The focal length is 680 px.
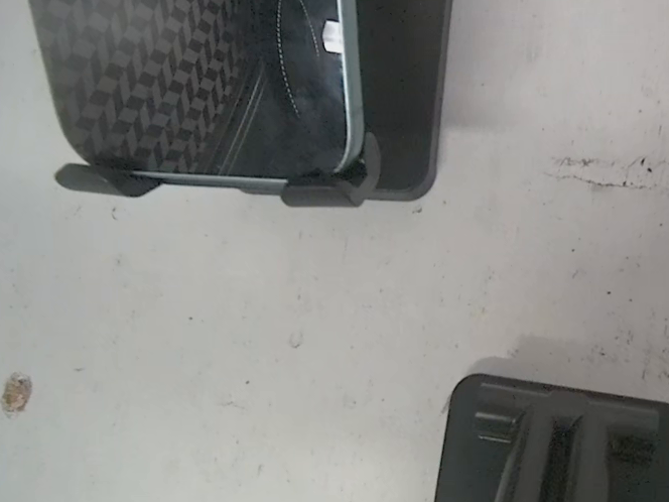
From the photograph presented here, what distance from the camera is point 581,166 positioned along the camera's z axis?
202 millimetres

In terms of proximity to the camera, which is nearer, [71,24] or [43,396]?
[71,24]

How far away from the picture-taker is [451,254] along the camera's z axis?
0.210 meters

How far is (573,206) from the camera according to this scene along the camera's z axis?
0.655 ft

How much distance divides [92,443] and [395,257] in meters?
0.112

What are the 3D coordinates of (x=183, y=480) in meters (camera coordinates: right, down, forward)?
(-0.043, 0.068, 0.222)

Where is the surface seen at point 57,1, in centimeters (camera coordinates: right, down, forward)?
(-5.5, -4.9, 16.9)

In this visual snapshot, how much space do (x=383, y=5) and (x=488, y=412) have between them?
132 mm

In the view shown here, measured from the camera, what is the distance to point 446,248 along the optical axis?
0.691ft

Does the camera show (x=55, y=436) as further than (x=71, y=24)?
Yes

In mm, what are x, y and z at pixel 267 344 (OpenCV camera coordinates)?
(-18, 29, 224)

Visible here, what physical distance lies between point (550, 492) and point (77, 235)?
0.182 metres

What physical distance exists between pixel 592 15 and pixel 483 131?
0.168ft

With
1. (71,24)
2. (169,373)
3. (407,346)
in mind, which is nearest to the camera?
(71,24)

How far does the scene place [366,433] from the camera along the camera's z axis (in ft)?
0.673

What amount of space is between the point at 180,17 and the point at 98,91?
0.025m

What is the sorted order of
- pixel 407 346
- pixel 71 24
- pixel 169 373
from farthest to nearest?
pixel 169 373, pixel 407 346, pixel 71 24

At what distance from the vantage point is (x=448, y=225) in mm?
212

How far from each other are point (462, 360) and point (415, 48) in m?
0.097

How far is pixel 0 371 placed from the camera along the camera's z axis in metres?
0.255

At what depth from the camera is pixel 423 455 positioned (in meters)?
0.197

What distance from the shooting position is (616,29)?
0.209m

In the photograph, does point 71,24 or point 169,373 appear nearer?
point 71,24
